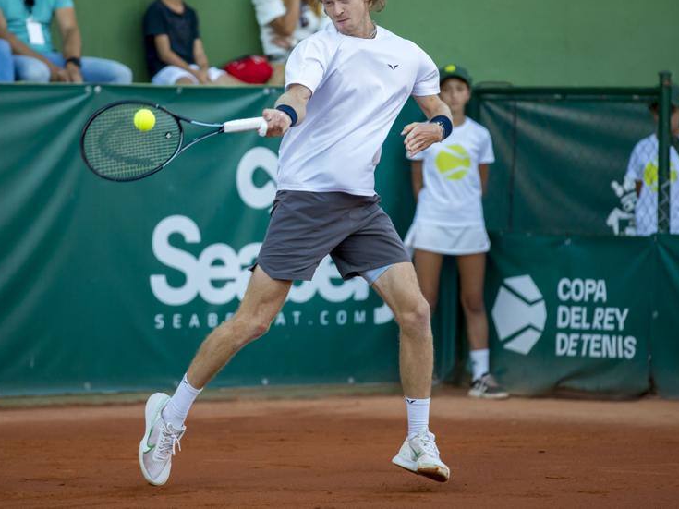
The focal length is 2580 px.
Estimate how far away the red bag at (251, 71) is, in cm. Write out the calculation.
Edge pixels: (223, 68), (273, 70)
Physical size: about 36.8 cm
Apparent size = sqrt((273 - 223)^2 + (70 - 68)^2) = 50 px
Distance = focal length * physical size / apparent size = 2580 * 36.8 / 50 = 1898.9 cm
